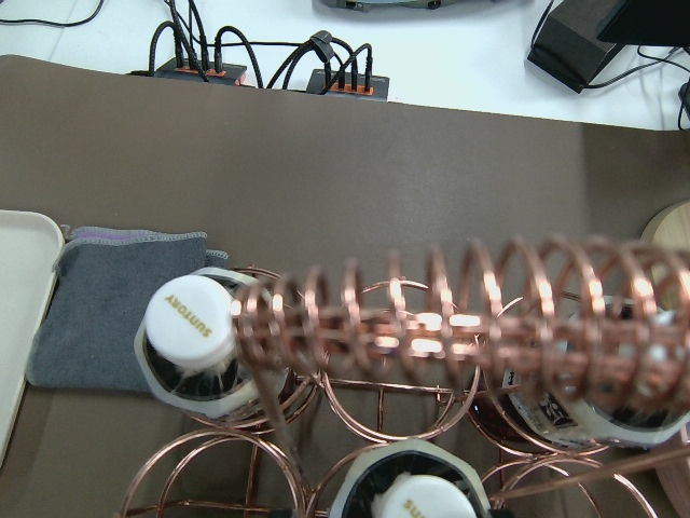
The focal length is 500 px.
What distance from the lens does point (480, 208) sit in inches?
16.92

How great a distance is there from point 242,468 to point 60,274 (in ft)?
0.668

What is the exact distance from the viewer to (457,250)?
415 mm

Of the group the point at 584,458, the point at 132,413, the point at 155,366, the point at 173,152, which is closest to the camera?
the point at 155,366

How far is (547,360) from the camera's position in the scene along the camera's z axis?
0.492ft

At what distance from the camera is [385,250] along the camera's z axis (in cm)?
41.3

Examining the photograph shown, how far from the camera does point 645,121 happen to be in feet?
1.954

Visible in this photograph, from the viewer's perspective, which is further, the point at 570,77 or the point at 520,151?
the point at 570,77

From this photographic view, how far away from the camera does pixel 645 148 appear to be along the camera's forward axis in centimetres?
45.7

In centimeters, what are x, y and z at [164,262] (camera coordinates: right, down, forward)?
(-14.3, 0.4, 39.3)

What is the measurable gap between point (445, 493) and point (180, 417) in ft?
0.852

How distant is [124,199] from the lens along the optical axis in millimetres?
425

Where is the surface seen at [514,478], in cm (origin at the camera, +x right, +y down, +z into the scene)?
(10.8, 14.2, 31.9)

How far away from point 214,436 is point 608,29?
47.5 cm

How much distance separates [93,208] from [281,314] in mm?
334

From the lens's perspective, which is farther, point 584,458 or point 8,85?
point 8,85

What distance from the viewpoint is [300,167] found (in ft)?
1.444

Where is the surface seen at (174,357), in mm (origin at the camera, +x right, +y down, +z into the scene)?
(-58, 34, 168)

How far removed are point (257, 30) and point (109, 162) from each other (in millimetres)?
302

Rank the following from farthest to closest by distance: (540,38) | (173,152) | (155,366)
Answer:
(540,38) > (173,152) > (155,366)

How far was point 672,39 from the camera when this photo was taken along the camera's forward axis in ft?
1.495

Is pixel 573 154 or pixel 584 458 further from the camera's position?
pixel 573 154

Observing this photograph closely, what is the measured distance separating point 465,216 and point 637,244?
143 millimetres
